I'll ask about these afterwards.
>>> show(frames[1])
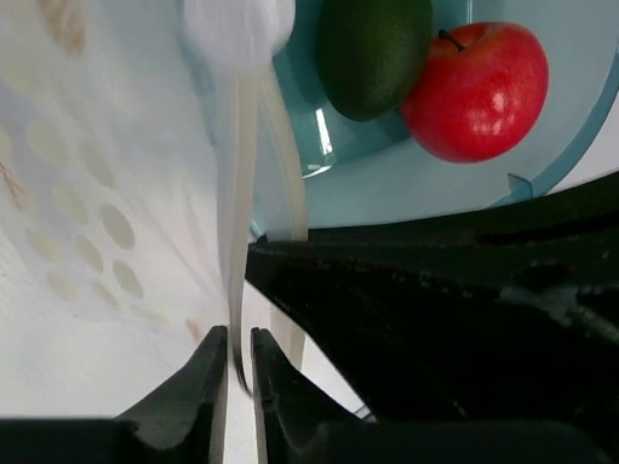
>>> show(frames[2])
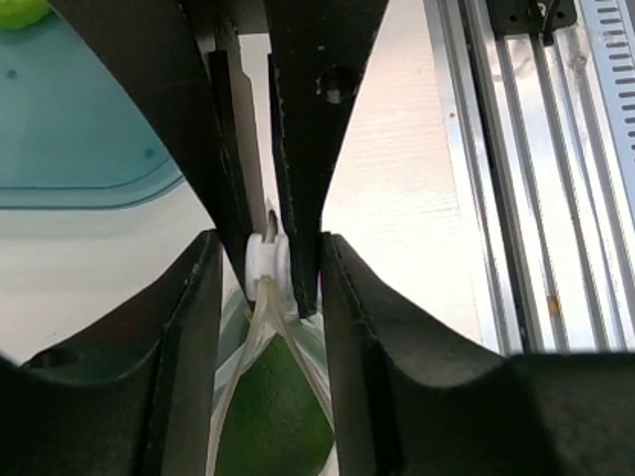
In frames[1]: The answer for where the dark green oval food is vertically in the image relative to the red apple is up.
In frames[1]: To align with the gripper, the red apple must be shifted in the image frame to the left.
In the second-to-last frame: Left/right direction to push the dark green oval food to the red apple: right.
